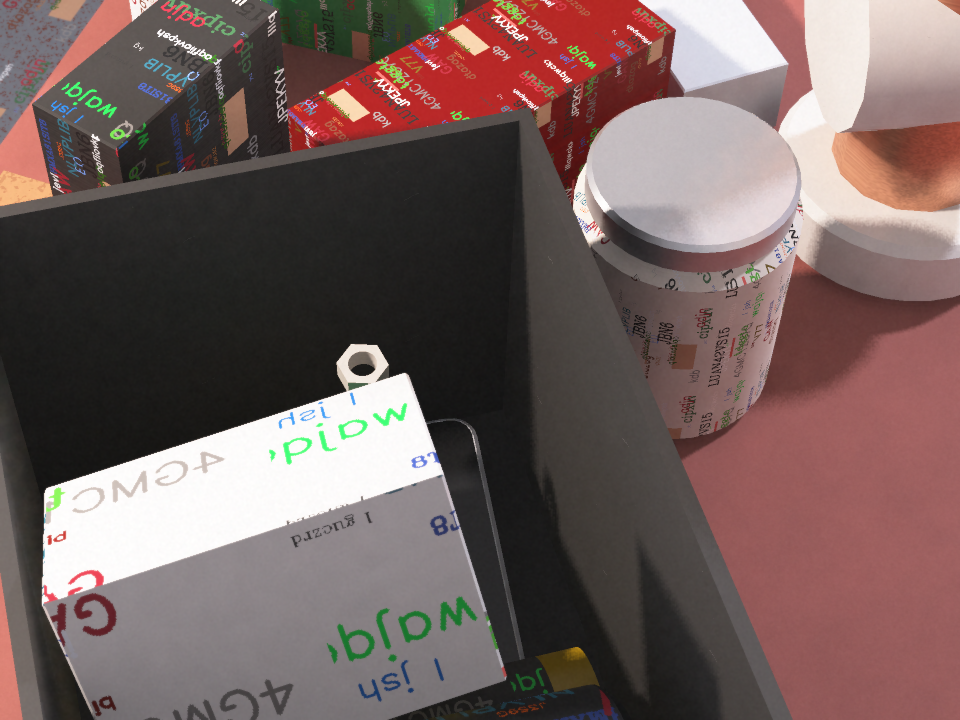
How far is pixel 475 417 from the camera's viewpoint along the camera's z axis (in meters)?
0.776

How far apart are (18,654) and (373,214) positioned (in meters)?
0.218

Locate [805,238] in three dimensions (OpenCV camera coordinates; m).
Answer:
(0.143, -0.053, 0.823)

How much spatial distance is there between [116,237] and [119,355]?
0.206 ft

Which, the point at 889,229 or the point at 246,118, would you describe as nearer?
the point at 246,118

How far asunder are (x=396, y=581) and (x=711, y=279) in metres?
0.224

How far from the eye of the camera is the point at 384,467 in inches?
20.47

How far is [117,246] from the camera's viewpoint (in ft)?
2.100

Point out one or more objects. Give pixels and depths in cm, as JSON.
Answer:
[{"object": "box", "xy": [271, 572], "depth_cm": 51.3}, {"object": "nut", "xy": [361, 357], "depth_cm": 67.1}]

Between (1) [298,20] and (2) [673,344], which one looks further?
(1) [298,20]

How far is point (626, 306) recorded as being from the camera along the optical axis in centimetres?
71.3

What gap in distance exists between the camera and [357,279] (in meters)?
0.689

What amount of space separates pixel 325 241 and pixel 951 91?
259 millimetres

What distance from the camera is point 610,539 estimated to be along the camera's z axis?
64.5 centimetres

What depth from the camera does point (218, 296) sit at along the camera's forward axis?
2.213 feet

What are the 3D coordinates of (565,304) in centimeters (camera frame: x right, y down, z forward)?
(2.9, -1.9, 63.8)

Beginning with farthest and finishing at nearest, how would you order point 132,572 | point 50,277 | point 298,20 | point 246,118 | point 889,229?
point 298,20, point 889,229, point 246,118, point 50,277, point 132,572

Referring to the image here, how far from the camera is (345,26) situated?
89.6 cm
